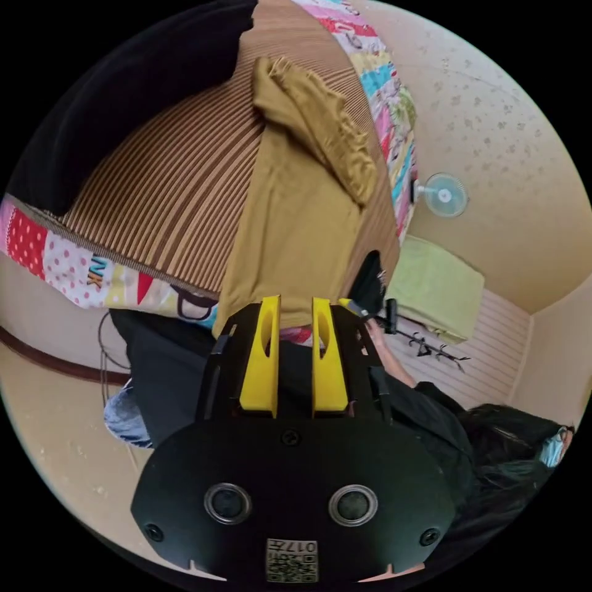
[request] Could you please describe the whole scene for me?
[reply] A black gripper with yellow jaws is held over a bed or similar surface with a brown striped cover and a colorful patterned edge. A mustard-brown garment is spread out on the stripes, with a dark fabric item off to one side. In the background there are pale walls, a small fan and a light green box-like object on the floor.
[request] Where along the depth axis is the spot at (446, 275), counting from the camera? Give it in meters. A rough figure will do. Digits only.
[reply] 2.2
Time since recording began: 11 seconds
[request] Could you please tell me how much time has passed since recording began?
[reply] 11 seconds
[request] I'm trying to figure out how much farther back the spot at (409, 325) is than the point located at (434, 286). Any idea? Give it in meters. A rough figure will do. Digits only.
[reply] 0.4
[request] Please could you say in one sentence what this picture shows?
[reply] The picture shows a gripper with yellow jaws reaching towards a mustard-brown garment laid out on a striped surface in a room.
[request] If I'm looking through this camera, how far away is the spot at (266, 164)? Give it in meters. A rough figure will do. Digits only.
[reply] 0.3
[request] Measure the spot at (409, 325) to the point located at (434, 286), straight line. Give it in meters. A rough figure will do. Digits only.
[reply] 0.8
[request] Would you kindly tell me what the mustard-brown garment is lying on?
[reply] It is lying on a brown striped cover.
